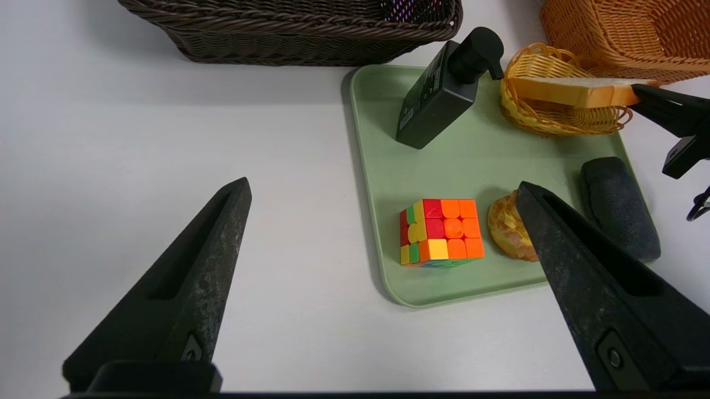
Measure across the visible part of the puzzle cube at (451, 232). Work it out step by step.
Real size ≈ 7.3 cm
Opposite edges: (401, 234), (480, 232)
Size in the image = √((480 - 401)² + (234 - 232)²) = 79 px
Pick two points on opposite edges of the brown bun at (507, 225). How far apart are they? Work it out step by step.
Real size ≈ 6.5 cm
Opposite edges: (499, 199), (517, 258)
Size in the image = √((517 - 499)² + (258 - 199)²) = 62 px
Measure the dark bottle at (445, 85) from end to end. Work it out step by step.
Real size ≈ 13.2 cm
Opposite edges: (397, 129), (499, 37)
Size in the image = √((499 - 397)² + (129 - 37)²) = 137 px
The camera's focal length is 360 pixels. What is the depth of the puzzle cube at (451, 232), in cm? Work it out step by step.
Distance from the camera = focal length × real size / size in the image = 360 × 7.3 / 79 = 33.3 cm
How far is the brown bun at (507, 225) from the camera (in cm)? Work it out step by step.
Distance from the camera = focal length × real size / size in the image = 360 × 6.5 / 62 = 37.7 cm
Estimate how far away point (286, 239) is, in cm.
33.3
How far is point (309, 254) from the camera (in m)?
0.334
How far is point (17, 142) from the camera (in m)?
0.295
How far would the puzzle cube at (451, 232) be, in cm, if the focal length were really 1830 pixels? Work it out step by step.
Distance from the camera = focal length × real size / size in the image = 1830 × 7.3 / 79 = 169.1 cm
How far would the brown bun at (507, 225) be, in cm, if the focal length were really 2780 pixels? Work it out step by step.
Distance from the camera = focal length × real size / size in the image = 2780 × 6.5 / 62 = 291.5 cm
